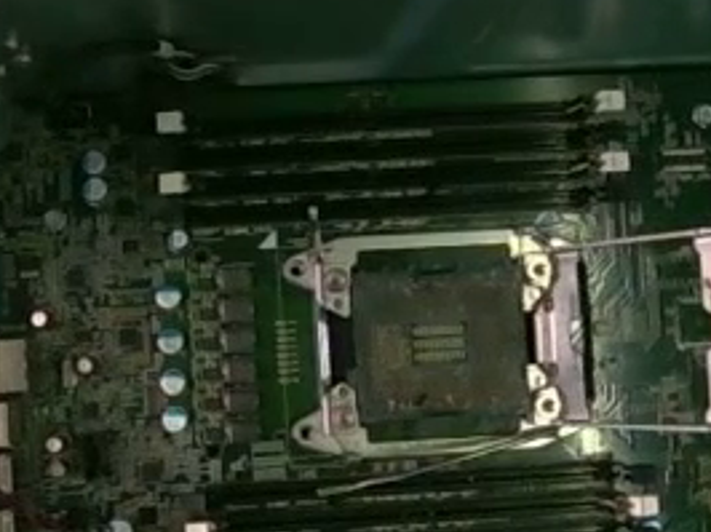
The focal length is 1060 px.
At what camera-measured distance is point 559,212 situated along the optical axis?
0.379 m

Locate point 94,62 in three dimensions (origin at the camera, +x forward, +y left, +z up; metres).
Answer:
(0.318, 0.079, 0.062)

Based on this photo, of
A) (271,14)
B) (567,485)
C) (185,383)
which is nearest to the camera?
(271,14)

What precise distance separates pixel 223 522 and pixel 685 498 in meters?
0.161

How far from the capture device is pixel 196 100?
356mm

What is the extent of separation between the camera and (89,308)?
1.157ft

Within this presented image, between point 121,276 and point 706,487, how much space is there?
215 mm

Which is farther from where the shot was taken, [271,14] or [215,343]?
[215,343]

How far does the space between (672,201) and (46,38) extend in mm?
223

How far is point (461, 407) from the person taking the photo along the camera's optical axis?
368mm

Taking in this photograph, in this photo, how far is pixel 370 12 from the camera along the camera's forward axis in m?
0.280

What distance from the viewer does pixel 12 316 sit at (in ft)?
1.139

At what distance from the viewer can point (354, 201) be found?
36.8 centimetres

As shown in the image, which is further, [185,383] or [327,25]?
[185,383]

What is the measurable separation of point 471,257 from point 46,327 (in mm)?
147

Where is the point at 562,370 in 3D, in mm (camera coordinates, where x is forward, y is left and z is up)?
(369, -69, -35)

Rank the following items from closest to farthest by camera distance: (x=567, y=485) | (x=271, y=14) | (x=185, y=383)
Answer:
1. (x=271, y=14)
2. (x=185, y=383)
3. (x=567, y=485)

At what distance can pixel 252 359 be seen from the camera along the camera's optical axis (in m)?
0.356

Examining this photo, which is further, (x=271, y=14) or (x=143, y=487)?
(x=143, y=487)

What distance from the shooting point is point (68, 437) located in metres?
0.347

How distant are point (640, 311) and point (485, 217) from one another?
6.4 centimetres

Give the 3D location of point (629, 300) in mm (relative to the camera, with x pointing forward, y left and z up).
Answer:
(383, -94, -13)

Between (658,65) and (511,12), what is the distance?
11.7cm
